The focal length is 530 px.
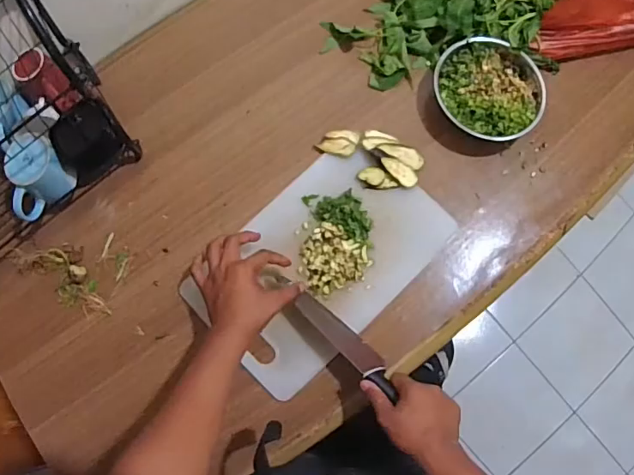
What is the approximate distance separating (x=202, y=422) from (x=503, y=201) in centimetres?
54.1

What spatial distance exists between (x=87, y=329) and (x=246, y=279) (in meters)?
0.30

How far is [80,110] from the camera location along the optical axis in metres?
0.69

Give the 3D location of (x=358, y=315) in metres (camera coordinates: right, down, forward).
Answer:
(0.058, 0.111, 0.742)

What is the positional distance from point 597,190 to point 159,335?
28.56 inches

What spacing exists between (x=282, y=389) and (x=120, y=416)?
24.7 cm

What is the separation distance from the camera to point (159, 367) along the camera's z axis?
29.18 inches

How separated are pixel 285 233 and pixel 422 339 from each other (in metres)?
0.25

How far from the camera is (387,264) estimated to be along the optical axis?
765mm

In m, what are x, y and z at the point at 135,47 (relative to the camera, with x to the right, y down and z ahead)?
(-0.334, -0.337, 0.872)

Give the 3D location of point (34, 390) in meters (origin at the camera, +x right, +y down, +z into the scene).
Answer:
(-0.447, 0.259, 0.735)

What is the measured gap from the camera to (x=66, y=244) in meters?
0.78

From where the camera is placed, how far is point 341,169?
0.79m

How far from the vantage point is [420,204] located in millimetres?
781

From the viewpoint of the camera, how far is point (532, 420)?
1.36 m

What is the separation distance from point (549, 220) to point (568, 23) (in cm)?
33.1

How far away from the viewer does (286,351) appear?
750 mm

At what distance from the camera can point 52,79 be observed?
716mm
